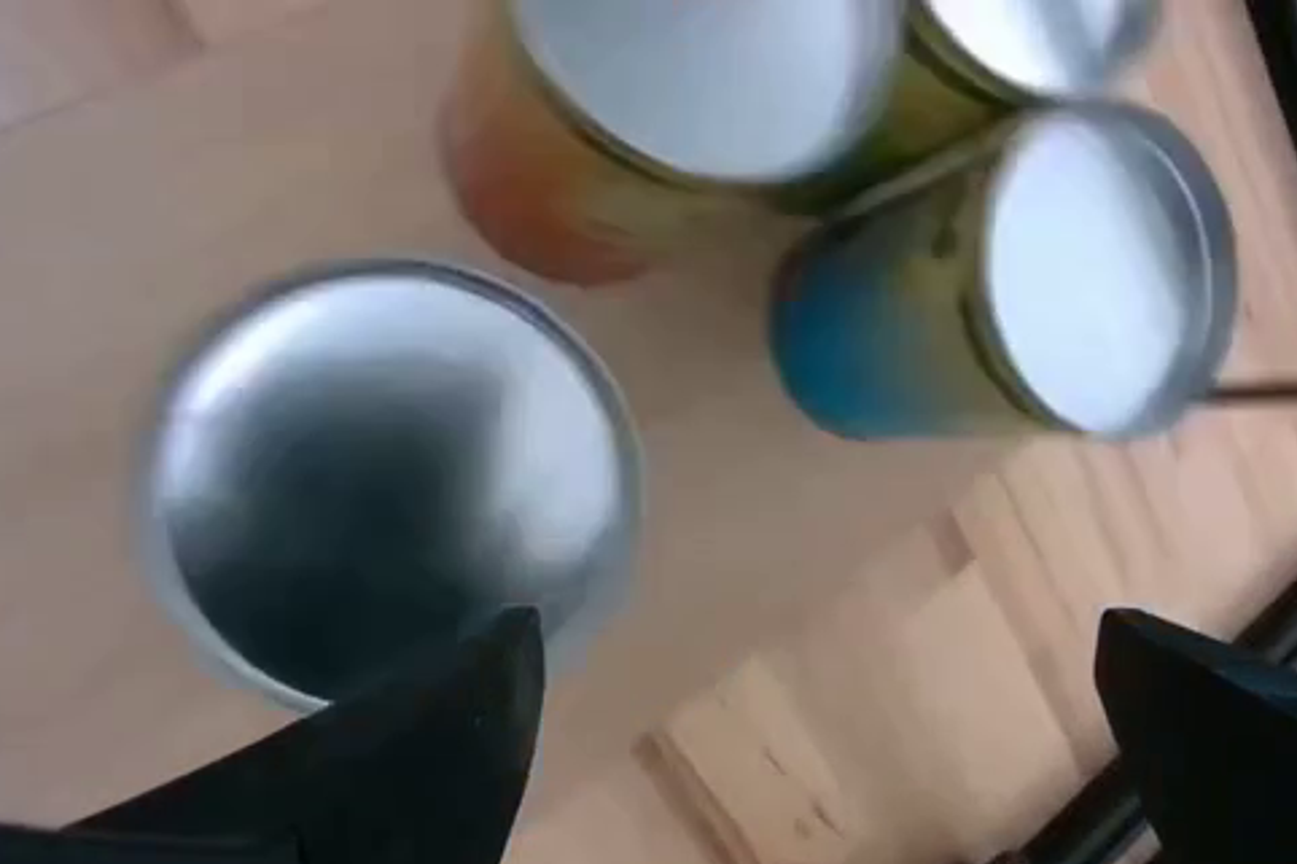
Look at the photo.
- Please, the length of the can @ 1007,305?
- 0.111 meters.
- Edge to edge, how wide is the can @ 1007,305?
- 0.061 meters.
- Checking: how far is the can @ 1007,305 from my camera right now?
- 0.165 meters.
